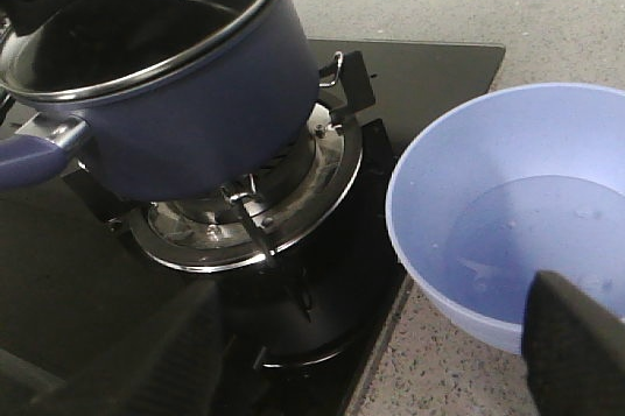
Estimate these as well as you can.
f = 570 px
TCP lateral offset to the light blue bowl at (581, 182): 11.7cm to the right
gripper advance to level with the light blue bowl: 19.8cm
